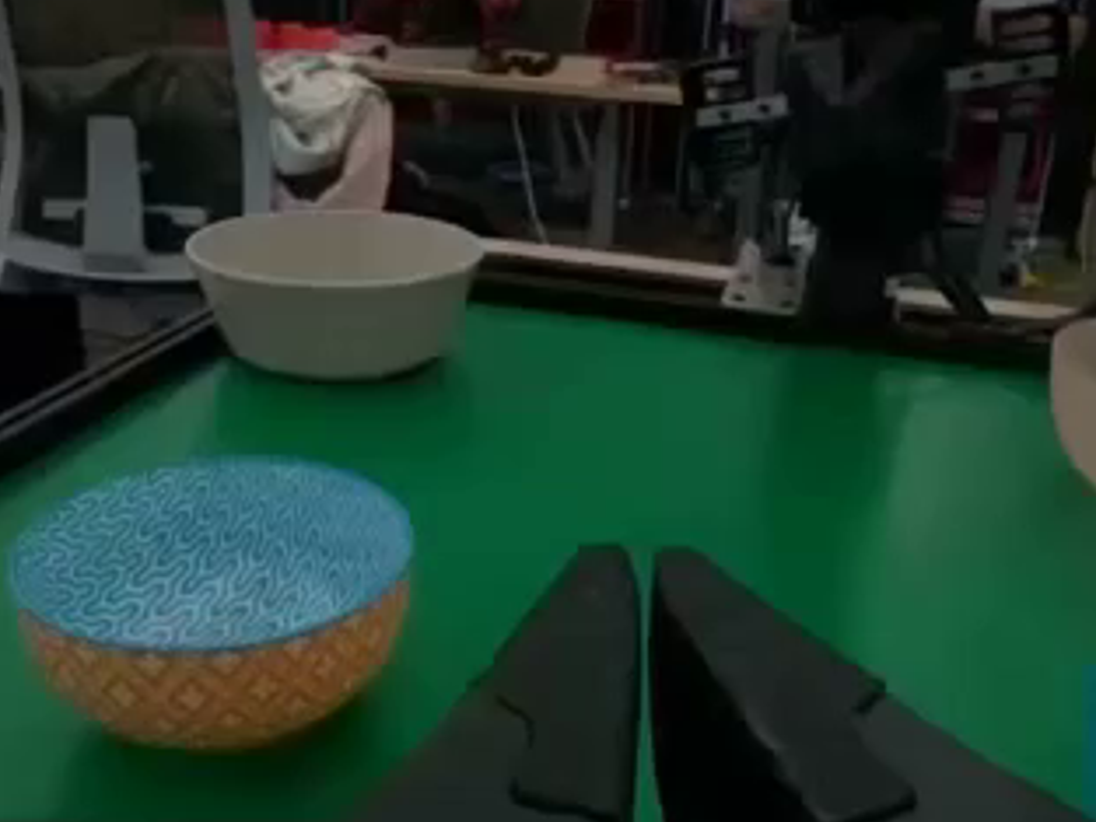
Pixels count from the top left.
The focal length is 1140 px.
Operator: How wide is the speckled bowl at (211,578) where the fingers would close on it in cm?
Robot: 11.2cm
